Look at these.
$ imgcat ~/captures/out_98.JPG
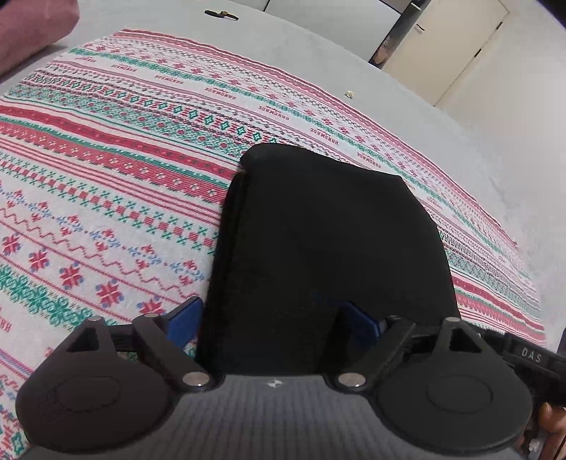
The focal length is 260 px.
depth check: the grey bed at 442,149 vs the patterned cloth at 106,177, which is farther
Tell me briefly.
Farther: the grey bed

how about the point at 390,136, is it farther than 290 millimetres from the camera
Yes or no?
Yes.

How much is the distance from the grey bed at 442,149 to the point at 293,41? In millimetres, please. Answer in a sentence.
I get 527 millimetres.

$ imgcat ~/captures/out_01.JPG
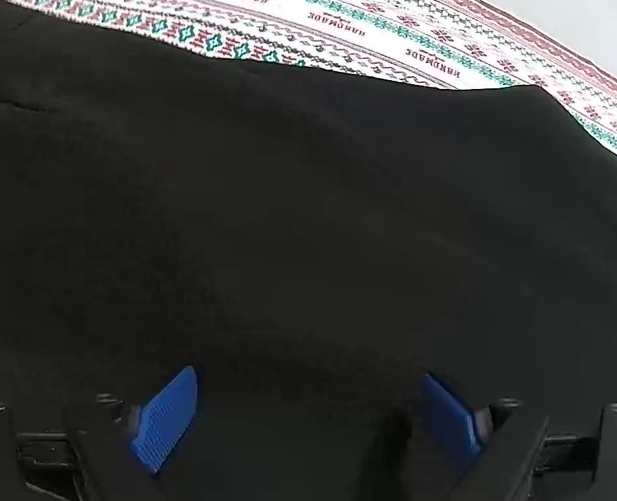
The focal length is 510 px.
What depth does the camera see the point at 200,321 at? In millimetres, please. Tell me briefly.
Approximately 157 millimetres.

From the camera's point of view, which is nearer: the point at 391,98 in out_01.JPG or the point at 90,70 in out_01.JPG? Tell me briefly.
Looks like the point at 90,70 in out_01.JPG.

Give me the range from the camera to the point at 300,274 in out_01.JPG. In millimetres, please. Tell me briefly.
About 176 millimetres from the camera.

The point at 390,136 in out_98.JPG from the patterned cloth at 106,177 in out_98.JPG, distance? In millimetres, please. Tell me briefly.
Best guess: 451 millimetres.

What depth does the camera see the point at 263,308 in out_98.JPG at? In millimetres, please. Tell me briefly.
Around 148 millimetres.

